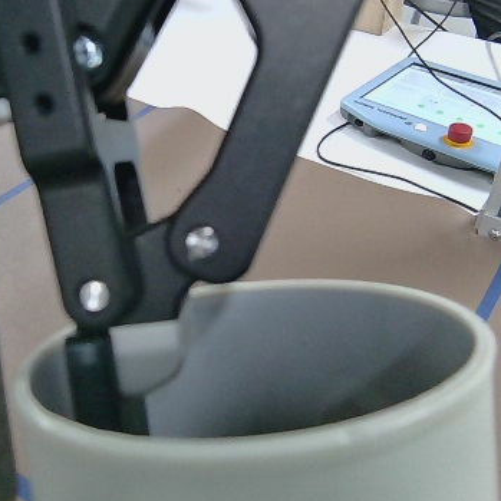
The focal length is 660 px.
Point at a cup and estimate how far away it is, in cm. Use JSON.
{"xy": [336, 408], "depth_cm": 16.3}
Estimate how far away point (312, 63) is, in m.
0.104
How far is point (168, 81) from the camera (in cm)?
103.2
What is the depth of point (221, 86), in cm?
102.1
